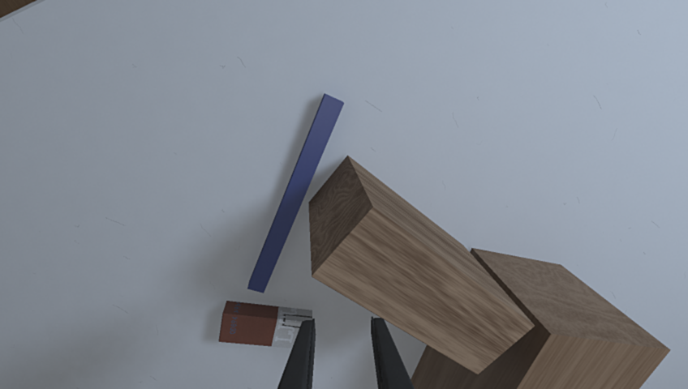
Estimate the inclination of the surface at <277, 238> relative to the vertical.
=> 90 degrees.
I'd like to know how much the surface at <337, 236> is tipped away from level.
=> 90 degrees.
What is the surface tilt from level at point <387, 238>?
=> 0 degrees.
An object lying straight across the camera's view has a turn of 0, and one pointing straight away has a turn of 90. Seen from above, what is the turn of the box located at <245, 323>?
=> 14 degrees.
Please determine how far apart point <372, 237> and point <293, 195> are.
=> 7 cm.
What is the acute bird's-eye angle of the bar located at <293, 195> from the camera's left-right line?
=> 66 degrees.
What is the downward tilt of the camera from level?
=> 67 degrees.
